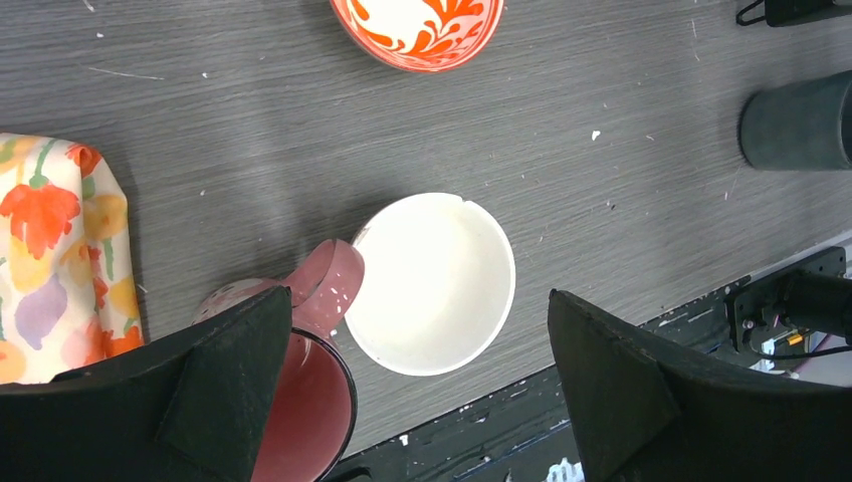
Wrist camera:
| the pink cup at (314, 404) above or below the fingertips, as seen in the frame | below |
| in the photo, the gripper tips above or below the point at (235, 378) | above |
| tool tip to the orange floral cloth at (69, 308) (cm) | 20 |
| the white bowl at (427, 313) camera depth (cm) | 31 |
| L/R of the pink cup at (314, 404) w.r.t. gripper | left |
